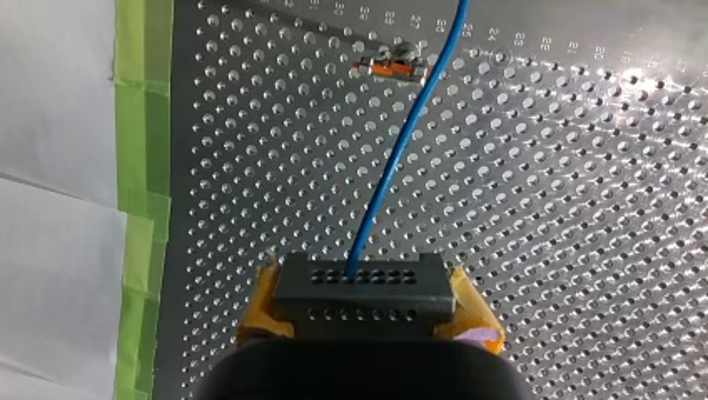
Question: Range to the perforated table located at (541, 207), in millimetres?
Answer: 424 mm

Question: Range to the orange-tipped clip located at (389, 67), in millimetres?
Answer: 247 mm

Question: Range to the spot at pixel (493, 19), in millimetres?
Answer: 380 mm

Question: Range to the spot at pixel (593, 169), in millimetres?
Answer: 409 mm

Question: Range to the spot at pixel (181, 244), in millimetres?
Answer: 483 mm

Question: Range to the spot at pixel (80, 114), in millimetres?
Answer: 451 mm

